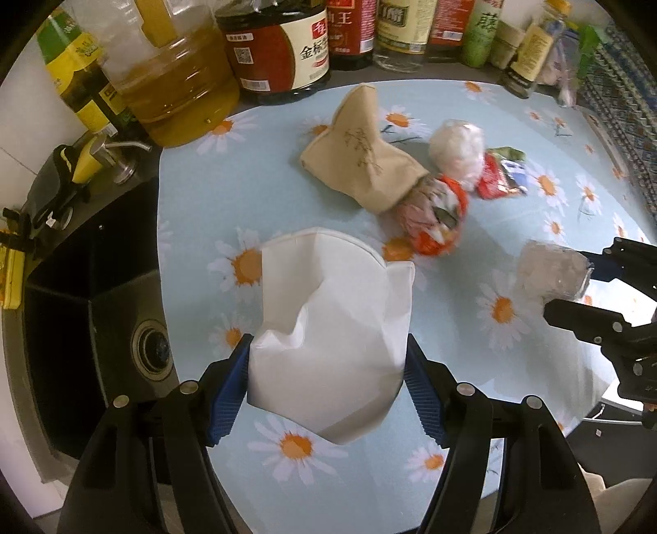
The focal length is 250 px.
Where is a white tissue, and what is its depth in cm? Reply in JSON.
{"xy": [327, 358], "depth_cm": 9.8}
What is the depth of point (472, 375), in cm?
15.5
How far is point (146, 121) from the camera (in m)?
0.17
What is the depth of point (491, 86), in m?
0.22
